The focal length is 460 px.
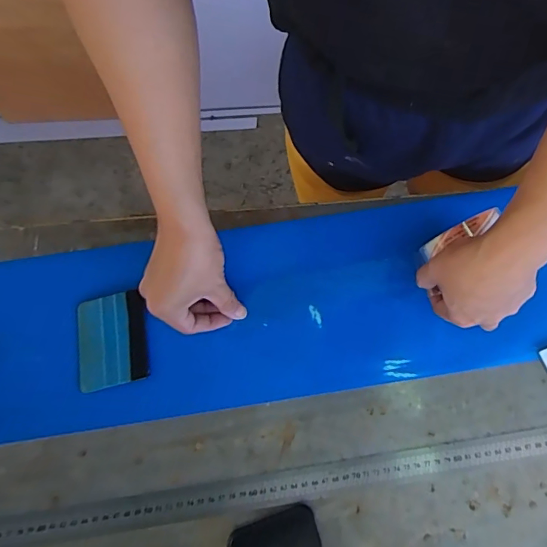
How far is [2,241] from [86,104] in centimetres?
109.9

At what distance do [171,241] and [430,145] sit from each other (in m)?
0.278

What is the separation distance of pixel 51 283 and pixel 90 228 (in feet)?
0.243

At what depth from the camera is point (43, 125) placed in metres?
1.545

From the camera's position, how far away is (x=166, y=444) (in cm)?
49.9

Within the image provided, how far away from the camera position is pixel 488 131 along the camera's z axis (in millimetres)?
434

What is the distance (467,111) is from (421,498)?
0.373 m

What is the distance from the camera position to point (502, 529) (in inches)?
16.77

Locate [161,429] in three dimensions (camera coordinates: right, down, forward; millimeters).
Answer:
(-108, 152, 502)

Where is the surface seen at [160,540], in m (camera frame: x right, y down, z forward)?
(-0.099, 0.242, 0.475)

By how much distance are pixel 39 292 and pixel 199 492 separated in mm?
286

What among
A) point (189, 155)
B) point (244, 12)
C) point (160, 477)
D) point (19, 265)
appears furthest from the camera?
point (244, 12)

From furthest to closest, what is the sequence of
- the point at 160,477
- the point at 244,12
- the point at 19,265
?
the point at 244,12 > the point at 19,265 > the point at 160,477

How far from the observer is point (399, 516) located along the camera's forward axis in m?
0.445

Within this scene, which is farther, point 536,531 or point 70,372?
point 70,372

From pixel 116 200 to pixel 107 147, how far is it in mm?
179

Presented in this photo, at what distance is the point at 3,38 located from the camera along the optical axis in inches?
51.72

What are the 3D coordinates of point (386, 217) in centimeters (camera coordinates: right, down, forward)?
(13.9, -6.9, 53.6)

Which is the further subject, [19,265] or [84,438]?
[19,265]

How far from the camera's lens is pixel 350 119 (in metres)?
0.458

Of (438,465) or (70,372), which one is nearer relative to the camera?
(438,465)

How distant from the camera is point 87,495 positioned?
0.499 metres

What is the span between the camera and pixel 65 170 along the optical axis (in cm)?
151.1
